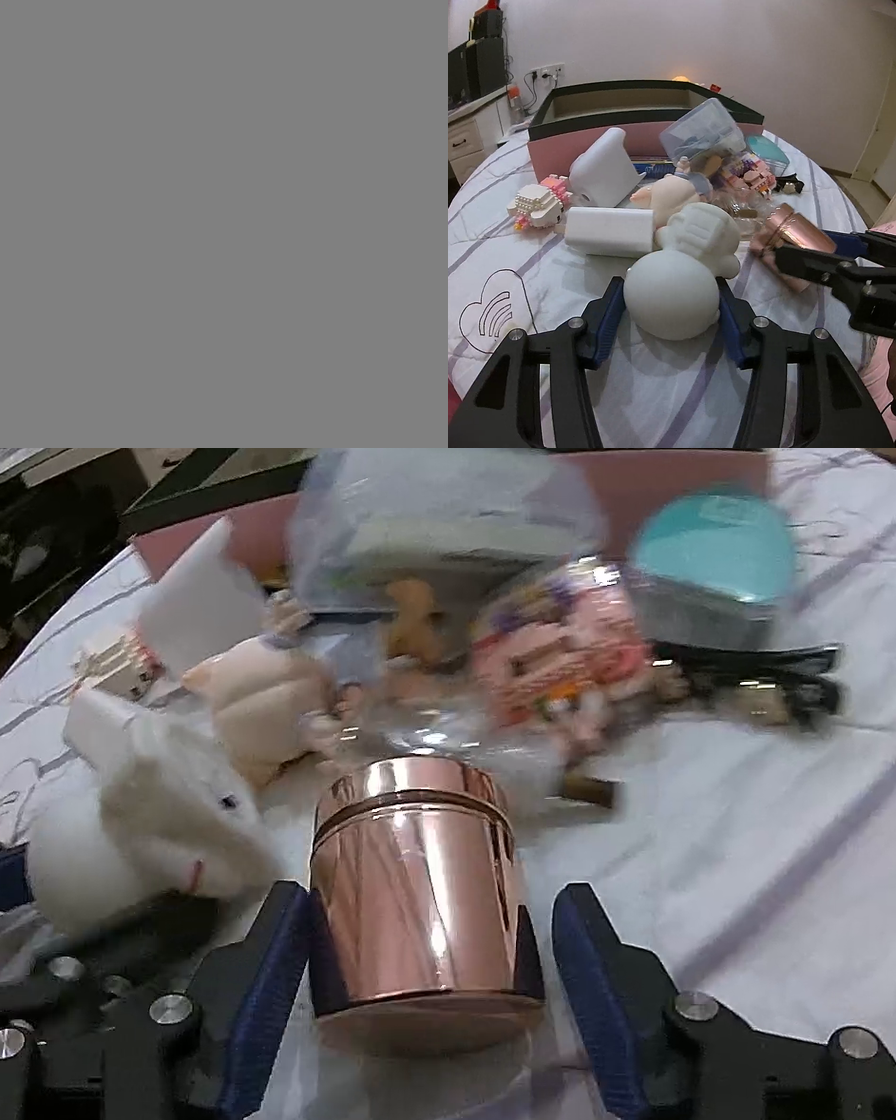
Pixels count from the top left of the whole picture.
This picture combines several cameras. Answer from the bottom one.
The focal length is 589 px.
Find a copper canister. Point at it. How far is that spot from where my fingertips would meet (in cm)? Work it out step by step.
Where the fingertips would meet: at (434, 913), depth ≈ 12.9 cm
Copper canister: at (422, 898), depth ≈ 9.7 cm
Ahead = object depth - fingertip depth = 9.7 - 12.9 = -3.2 cm
Right of the fingertips ≈ -0.2 cm
Down from the fingertips ≈ -1.2 cm
Straight-line distance = sqrt(ahead^2 + right^2 + down^2) = sqrt((-3.2)^2 + (-0.2)^2 + (-1.2)^2) = 3.4 cm
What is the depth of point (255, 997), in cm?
7.9
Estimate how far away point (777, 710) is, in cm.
14.3
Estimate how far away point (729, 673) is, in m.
0.152
